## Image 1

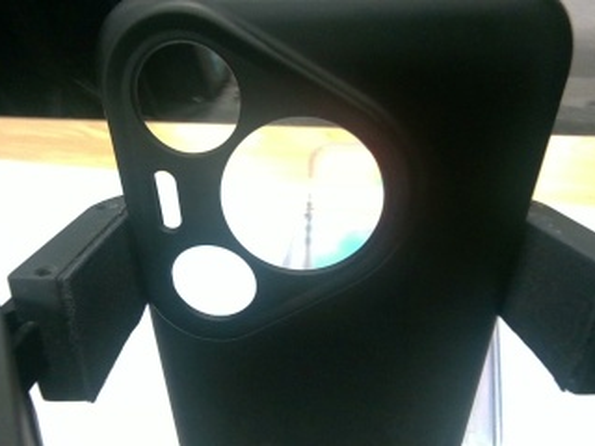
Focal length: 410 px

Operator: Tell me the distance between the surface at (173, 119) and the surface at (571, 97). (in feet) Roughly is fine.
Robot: 5
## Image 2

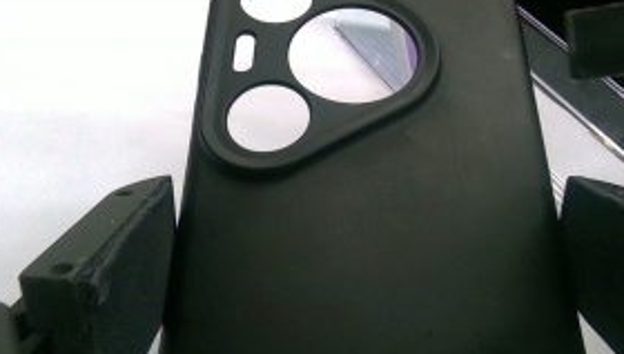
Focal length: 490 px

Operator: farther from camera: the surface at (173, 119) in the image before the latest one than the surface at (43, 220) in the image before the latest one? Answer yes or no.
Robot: Yes.
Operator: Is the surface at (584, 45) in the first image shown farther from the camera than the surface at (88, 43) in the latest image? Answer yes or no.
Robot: Yes.
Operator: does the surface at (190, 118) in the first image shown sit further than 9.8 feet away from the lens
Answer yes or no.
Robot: No.
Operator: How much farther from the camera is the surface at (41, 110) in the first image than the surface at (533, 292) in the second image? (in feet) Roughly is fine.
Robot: 4
